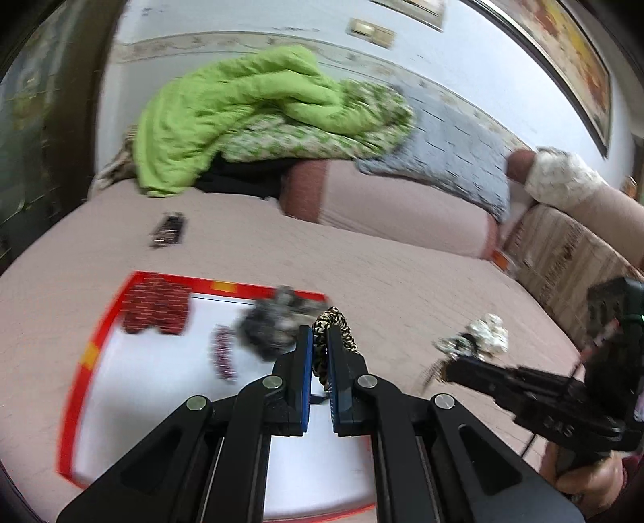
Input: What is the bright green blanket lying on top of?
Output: The bright green blanket is piled on top of the sofa's back cushions, over a green-and-white patterned cloth.
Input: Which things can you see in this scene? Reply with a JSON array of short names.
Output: ["sofa", "bright green blanket", "green-and-white patterned cloth", "grey-blue textured pillow", "striped cushion", "red-rimmed white board", "scrunchies", "framed picture", "wall switch plate", "black gripper", "second black gripper", "person's hand"]
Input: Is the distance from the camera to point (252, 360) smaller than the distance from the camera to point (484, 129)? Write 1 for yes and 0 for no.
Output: 1
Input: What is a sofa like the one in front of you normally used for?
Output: A sofa is normally used for sitting or lounging on.
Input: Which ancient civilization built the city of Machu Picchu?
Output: Machu Picchu was built by the Inca civilization.
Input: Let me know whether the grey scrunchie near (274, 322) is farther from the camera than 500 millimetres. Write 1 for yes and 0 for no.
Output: 0
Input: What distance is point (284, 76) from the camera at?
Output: 538 millimetres
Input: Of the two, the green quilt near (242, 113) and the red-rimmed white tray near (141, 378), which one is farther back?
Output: the green quilt
